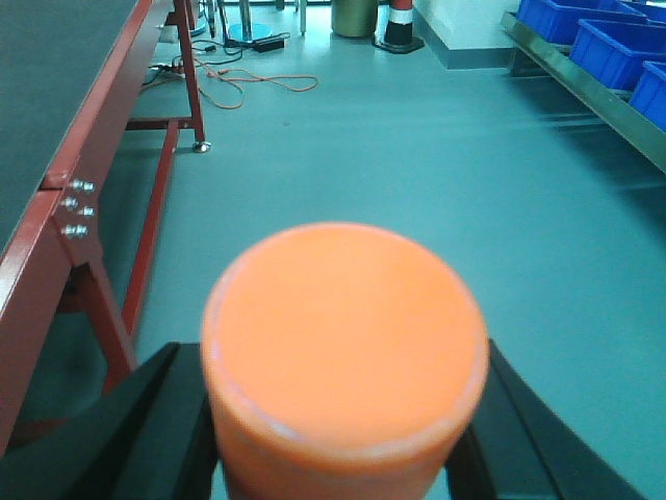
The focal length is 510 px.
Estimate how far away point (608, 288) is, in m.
1.611
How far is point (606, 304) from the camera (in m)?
1.558
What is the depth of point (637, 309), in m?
1.544
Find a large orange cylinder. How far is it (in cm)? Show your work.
Position in the image: (343, 322)
Opposite edges: (202, 361), (488, 361)
Apparent size = 488 - 202 = 286 px
Actual size ≈ 4.6 cm
Depth = focal length × actual size / apparent size = 510 × 4.6 / 286 = 8.2 cm
